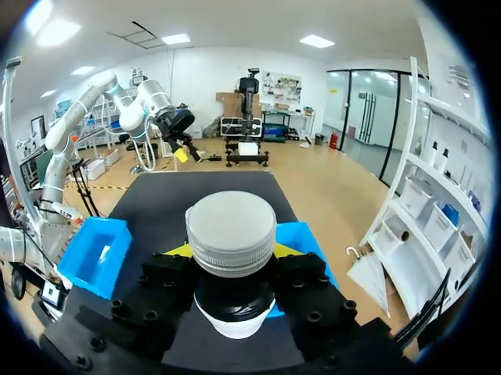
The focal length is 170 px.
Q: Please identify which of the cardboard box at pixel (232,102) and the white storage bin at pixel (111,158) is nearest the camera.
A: The white storage bin is nearer.
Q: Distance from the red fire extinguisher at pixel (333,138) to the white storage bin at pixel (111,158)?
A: It's about 518.1 centimetres.
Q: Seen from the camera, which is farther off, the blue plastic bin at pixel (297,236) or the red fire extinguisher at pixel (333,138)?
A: The red fire extinguisher, I'd say.
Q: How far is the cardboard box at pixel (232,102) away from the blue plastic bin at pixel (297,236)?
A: About 369.4 centimetres apart.
